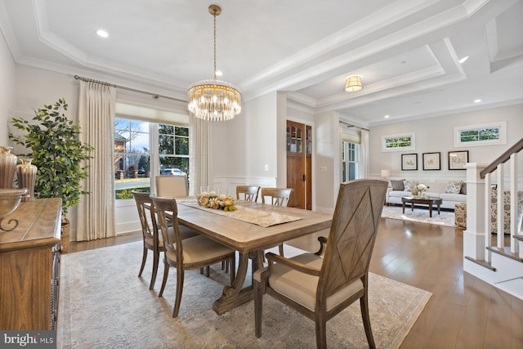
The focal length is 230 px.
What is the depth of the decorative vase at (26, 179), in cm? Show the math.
Edges: (29, 157), (25, 200)
Physical span ~ 37.2 cm
Span in the image = sqrt((29 - 25)**2 + (200 - 157)**2) = 43 px
Distance = focal length * physical span / span in the image = 230 * 37.2 / 43 = 199.0 cm
